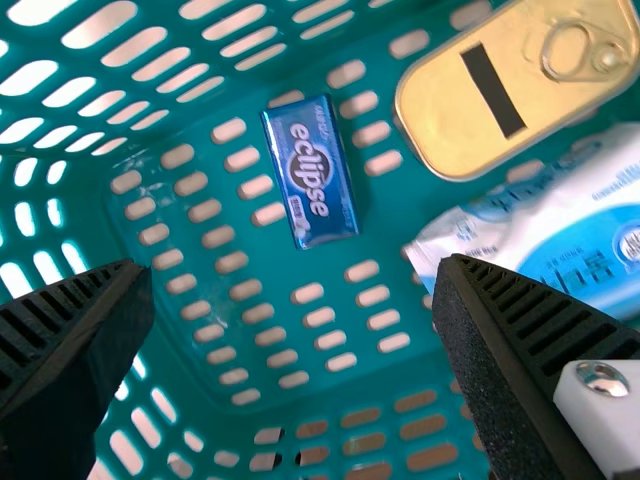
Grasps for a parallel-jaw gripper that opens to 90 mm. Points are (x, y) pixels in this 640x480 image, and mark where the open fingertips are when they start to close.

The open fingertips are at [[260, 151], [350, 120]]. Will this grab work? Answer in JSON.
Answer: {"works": true}

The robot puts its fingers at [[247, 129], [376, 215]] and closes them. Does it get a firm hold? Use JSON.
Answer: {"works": false, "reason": "blocked"}

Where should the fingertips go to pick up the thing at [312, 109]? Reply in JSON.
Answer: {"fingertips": [[263, 184], [366, 158]]}

